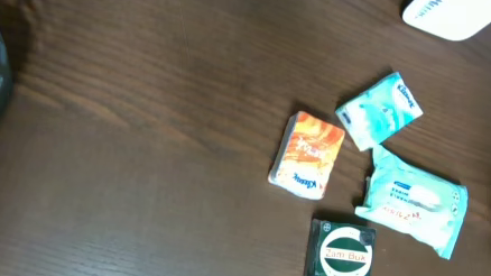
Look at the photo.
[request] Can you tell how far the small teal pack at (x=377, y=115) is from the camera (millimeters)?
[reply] 367 mm.
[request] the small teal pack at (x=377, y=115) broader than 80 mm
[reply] No.
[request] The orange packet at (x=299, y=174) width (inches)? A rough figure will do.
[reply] 2 in.
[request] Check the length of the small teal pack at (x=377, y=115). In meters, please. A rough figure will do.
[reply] 0.08 m.
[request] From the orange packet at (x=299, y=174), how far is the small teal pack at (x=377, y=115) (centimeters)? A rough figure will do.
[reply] 10 cm.
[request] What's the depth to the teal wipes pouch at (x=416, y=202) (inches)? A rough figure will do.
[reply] 15 in.
